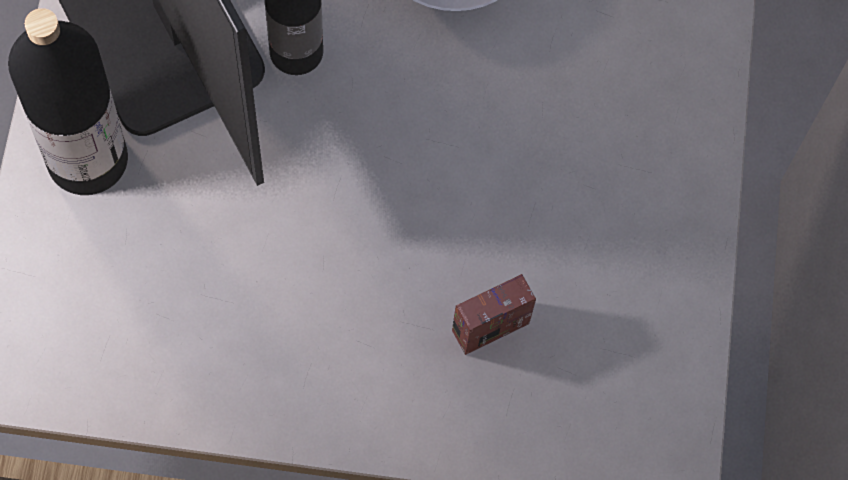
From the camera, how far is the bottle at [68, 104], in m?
1.77 m
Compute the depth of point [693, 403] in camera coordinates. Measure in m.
1.91 m
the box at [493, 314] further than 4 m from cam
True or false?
false
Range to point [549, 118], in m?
2.02 m
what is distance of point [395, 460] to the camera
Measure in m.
1.88 m
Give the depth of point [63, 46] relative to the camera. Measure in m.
1.72 m
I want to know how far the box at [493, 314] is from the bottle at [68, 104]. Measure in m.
0.47 m
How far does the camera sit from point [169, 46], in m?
2.03 m
